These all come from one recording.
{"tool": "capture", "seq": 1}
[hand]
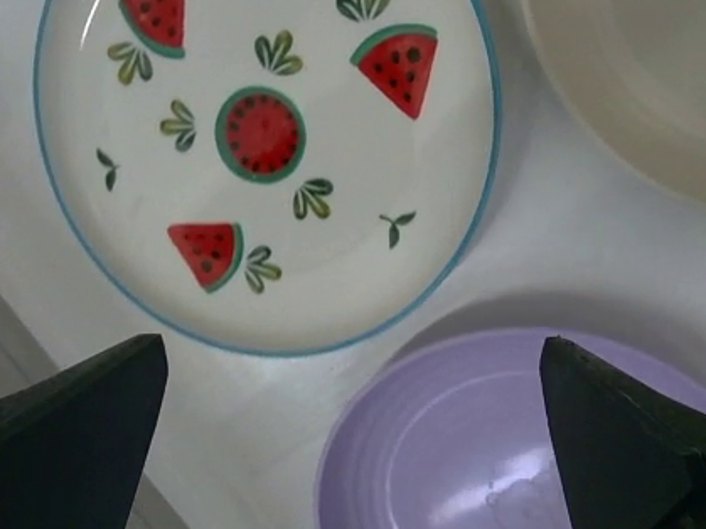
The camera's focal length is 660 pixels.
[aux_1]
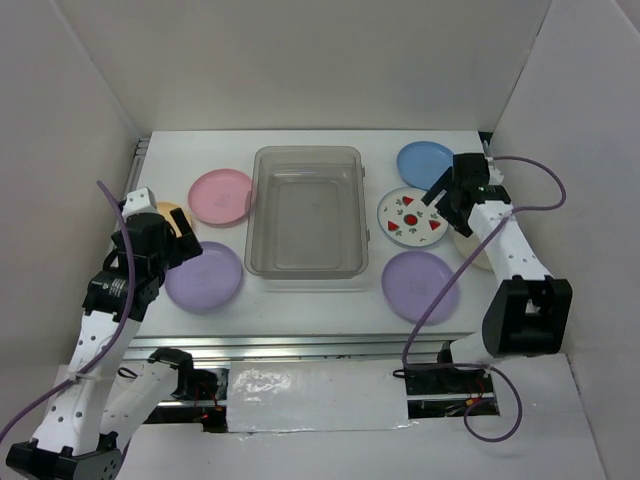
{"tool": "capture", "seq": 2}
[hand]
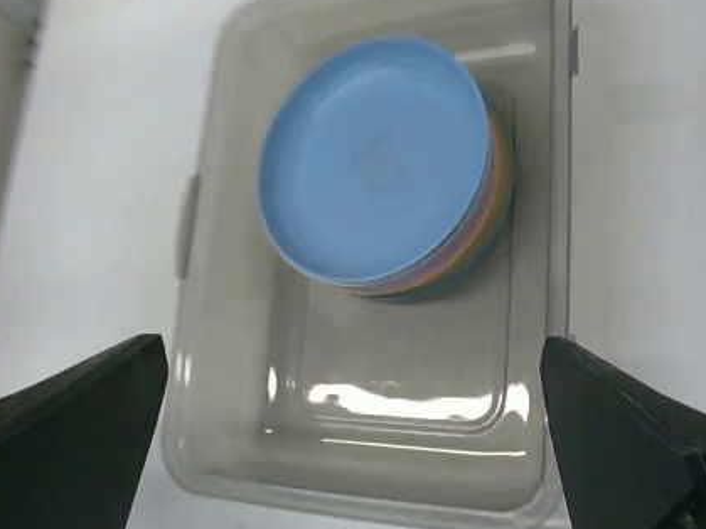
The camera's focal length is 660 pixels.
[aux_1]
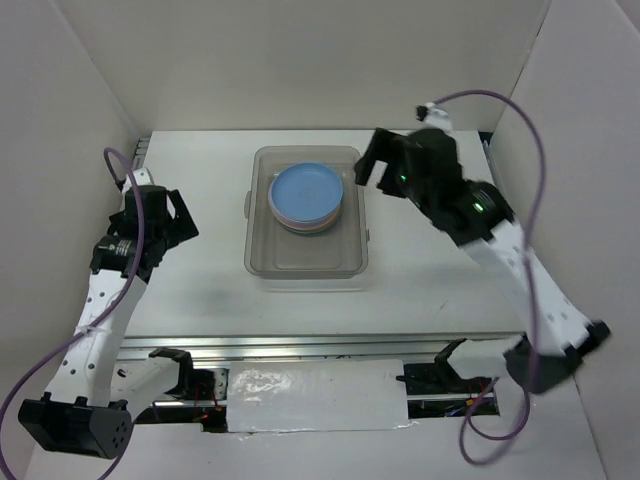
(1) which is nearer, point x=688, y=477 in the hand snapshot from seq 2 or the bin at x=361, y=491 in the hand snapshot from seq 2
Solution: point x=688, y=477 in the hand snapshot from seq 2
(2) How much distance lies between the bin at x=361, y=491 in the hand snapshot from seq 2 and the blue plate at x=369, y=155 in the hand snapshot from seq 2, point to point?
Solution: 0.269 m
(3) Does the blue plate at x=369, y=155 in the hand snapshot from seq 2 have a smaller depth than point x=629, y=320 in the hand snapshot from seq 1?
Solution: no
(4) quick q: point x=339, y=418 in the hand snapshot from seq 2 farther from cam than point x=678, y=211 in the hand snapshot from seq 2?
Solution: yes
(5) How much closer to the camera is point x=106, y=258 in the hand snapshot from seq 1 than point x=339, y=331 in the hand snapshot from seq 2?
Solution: 0.234 m
